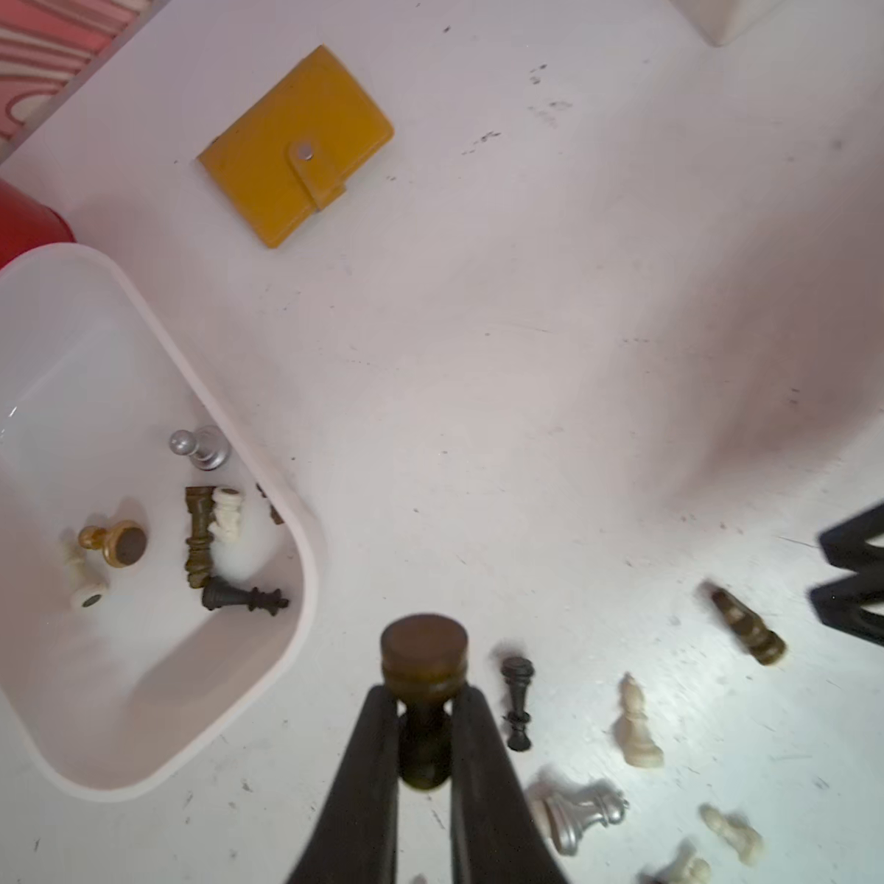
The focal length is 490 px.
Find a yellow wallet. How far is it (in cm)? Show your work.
Location: (281, 160)
Opposite edges: (233, 204), (363, 91)
Apparent size = sqrt((363 - 233)^2 + (204 - 91)^2) = 172 px
True size ≈ 10.2 cm
Depth = focal length * true size / apparent size = 490 * 10.2 / 172 = 29.1 cm
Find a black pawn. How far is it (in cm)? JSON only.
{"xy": [517, 670], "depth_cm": 25.9}
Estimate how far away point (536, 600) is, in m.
0.275
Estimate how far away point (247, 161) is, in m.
0.306
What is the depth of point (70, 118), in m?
0.341
